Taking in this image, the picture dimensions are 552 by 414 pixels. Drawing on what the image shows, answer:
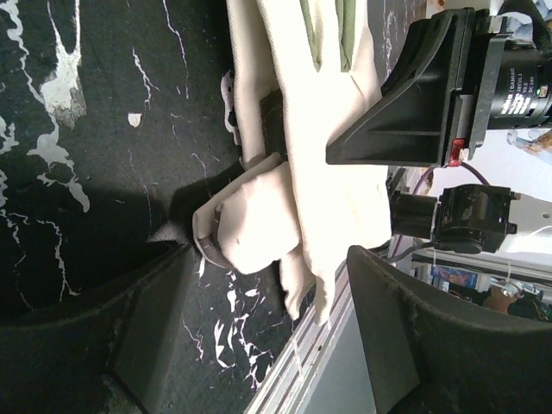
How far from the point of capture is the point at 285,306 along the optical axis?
0.825 ft

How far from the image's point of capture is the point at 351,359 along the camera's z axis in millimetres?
443

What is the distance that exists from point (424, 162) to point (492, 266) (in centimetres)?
65.6

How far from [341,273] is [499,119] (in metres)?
0.205

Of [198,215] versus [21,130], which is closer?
[21,130]

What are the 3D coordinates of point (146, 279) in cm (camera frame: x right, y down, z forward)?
(-3.7, 2.1, 10.2)

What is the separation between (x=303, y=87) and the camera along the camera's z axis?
0.158 m

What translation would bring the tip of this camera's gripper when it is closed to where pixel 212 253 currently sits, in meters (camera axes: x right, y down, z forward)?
(-0.026, 0.002, 0.012)

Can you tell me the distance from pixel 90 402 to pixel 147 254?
0.216 feet

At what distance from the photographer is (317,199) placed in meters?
0.193

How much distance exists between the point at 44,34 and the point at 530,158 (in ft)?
2.597

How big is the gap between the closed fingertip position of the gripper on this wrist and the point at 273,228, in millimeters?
29

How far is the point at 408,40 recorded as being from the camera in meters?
0.252

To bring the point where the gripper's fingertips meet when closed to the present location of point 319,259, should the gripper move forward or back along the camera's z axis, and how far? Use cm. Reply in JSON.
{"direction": "forward", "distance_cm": 6.4}

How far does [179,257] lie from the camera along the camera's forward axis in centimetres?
13.2

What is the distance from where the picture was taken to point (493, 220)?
40.9cm

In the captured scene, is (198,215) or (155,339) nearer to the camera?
(155,339)

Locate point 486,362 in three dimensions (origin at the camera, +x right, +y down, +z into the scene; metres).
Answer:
(0.035, 0.024, 0.053)

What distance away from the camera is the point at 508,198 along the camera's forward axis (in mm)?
416

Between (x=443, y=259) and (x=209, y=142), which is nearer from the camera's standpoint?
(x=209, y=142)

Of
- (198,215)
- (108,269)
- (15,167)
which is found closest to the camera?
(15,167)

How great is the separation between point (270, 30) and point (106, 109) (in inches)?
2.80

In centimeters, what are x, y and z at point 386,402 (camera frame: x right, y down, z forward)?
(3.5, 5.7, 9.9)

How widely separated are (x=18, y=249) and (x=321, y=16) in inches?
7.27

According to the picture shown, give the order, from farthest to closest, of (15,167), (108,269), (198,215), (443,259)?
1. (443,259)
2. (198,215)
3. (108,269)
4. (15,167)

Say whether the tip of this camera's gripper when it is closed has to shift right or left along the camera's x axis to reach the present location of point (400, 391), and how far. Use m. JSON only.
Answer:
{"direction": "right", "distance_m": 0.036}

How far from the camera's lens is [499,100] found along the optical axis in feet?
0.741
